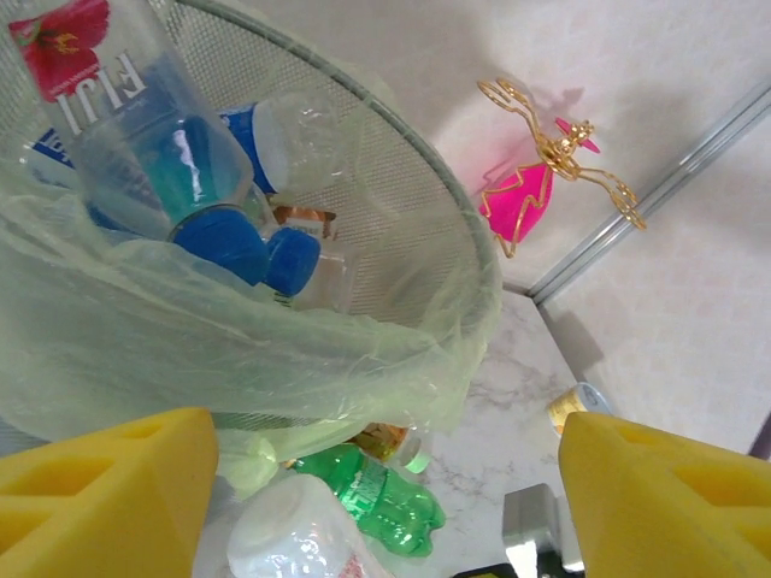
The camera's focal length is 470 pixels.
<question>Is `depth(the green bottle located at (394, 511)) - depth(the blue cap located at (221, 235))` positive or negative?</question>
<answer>positive</answer>
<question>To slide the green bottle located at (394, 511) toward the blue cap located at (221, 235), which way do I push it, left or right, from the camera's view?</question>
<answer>left</answer>
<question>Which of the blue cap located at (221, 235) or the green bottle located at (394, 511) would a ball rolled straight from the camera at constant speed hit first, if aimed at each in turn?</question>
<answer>the blue cap</answer>
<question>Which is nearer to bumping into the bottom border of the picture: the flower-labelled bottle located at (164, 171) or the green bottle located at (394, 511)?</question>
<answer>the green bottle</answer>
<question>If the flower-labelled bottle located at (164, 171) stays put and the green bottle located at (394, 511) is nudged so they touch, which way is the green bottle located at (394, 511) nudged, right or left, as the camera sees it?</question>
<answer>left</answer>
